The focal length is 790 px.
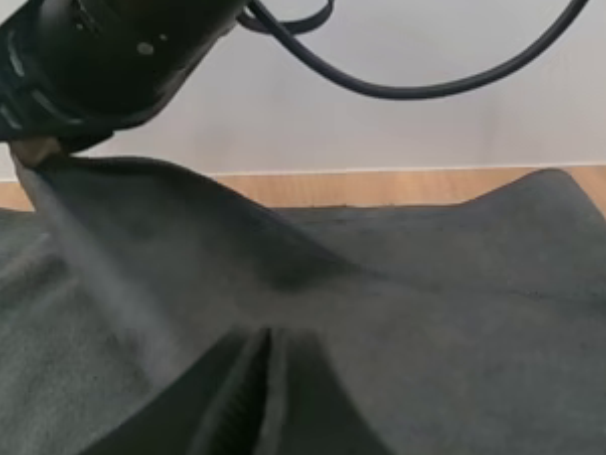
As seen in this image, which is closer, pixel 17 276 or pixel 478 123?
pixel 17 276

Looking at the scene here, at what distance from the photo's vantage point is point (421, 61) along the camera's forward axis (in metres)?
0.459

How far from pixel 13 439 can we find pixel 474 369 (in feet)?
0.612

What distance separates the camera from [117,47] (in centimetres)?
27.1

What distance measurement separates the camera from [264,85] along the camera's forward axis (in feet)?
1.538

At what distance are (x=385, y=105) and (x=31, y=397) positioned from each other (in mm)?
257

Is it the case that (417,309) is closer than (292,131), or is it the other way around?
(417,309)

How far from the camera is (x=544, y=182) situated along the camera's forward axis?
1.476 ft

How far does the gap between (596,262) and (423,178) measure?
12.9 cm

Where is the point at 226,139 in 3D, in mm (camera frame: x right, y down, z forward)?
(-47, -55, 489)

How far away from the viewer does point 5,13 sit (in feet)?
1.464

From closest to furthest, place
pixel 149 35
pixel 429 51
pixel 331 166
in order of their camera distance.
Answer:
pixel 149 35 → pixel 429 51 → pixel 331 166

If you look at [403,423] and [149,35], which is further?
[403,423]

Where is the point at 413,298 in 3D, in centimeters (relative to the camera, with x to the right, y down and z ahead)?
(5.4, 3.4, 37.8)

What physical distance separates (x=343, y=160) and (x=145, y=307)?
0.191 meters

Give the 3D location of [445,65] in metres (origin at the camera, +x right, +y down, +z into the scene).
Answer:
(0.086, -0.098, 0.460)

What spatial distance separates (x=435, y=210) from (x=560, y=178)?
0.076m

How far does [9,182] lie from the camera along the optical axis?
50.4 cm

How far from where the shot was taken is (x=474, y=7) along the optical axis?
1.443 feet

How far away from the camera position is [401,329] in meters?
0.359

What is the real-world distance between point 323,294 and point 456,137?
0.160 meters

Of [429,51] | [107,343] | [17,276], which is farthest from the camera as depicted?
[429,51]

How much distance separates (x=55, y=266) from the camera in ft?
1.356
